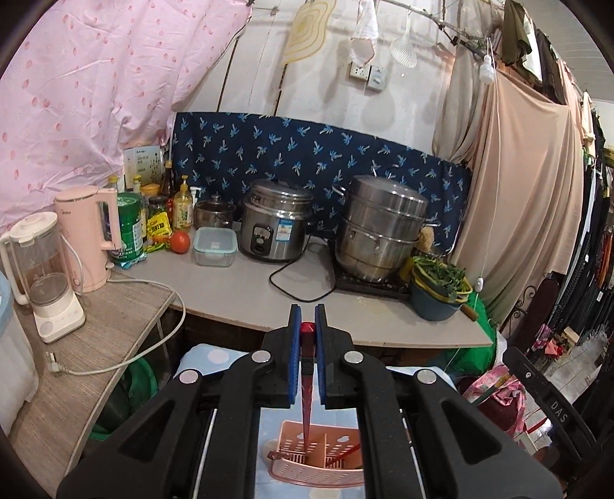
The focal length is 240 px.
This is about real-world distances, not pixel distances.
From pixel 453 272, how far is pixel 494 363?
2.101ft

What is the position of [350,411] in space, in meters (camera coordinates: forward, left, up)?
(0.396, -0.087, -0.334)

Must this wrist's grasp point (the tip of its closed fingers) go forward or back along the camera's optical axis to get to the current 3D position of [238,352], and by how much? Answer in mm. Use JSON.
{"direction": "forward", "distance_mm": 366}

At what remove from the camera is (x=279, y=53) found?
0.83 m

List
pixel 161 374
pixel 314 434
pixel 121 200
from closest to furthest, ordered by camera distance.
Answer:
pixel 314 434 → pixel 121 200 → pixel 161 374

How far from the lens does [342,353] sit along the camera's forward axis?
0.08 metres

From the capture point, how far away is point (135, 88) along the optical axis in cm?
51.8

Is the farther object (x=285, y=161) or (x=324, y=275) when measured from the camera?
(x=285, y=161)

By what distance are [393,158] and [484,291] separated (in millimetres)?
923

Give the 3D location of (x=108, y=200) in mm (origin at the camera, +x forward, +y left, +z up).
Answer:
(391, 459, 113)

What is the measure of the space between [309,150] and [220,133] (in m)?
0.40

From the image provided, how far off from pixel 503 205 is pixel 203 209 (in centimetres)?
136.4

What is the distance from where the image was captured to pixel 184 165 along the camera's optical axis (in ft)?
3.13

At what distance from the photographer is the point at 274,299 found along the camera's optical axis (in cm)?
64.8

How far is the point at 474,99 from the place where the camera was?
2.502 feet

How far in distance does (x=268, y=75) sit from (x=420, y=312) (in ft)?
3.89

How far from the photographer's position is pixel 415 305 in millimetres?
735

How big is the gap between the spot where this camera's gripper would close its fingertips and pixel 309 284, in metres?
0.64

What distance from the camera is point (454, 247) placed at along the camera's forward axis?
0.98 m

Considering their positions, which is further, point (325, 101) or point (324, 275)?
point (325, 101)

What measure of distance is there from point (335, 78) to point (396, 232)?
0.79m

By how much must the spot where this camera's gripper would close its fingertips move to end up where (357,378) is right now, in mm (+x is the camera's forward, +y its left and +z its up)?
(-61, -17, -9)

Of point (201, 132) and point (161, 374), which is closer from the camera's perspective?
point (161, 374)

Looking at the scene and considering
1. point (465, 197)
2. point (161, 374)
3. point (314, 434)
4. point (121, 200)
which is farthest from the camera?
point (465, 197)

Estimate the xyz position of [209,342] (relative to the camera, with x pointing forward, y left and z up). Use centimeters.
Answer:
(69.5, 32.7, -31.0)

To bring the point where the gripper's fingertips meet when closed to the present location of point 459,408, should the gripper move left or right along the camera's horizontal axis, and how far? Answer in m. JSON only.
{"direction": "right", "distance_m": 0.043}

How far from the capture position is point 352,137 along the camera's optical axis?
0.90 meters
